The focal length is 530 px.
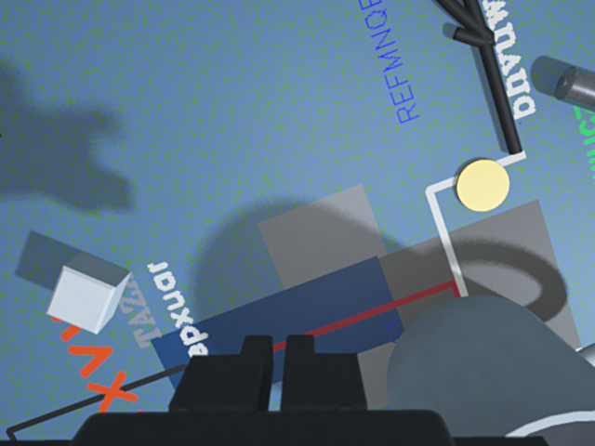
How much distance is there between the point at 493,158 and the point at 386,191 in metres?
0.05

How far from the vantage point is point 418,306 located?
9.76 inches

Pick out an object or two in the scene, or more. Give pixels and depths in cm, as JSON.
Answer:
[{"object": "block", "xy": [87, 292], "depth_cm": 22.1}, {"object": "mug", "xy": [495, 373], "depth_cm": 18.2}, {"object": "coin", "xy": [482, 185], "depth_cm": 23.4}]

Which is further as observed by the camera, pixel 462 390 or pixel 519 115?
pixel 519 115

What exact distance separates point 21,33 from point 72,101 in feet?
0.11

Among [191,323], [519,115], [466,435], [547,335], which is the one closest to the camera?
[466,435]

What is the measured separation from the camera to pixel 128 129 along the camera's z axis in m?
0.23

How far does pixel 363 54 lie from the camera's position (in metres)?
0.22

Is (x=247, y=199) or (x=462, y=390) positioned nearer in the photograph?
(x=462, y=390)

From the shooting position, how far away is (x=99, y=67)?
8.81 inches

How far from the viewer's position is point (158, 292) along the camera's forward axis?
24.6cm

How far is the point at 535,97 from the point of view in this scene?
0.746ft

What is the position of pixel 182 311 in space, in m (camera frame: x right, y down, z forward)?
(-0.054, 0.042, 0.248)

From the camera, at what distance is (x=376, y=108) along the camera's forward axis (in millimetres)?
228

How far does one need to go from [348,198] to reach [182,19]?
104 millimetres

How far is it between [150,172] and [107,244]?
0.04m

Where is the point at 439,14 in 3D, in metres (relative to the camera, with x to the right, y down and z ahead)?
(0.059, -0.087, 0.220)

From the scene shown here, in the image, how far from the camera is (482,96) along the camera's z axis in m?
0.23
